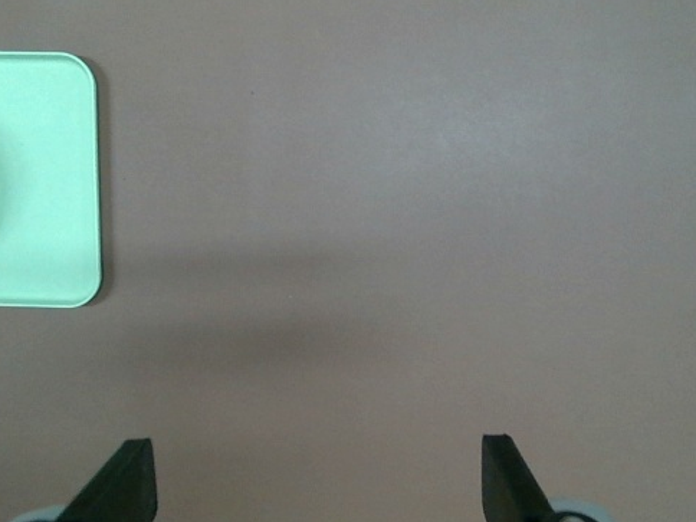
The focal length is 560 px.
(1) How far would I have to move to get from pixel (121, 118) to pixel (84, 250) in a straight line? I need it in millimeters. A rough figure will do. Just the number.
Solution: 147
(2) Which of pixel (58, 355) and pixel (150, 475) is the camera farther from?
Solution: pixel (58, 355)
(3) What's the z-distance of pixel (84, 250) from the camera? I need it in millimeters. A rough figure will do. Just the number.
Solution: 597
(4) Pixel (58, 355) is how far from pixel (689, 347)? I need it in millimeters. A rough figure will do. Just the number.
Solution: 686
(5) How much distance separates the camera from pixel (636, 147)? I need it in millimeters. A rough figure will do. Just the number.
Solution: 560
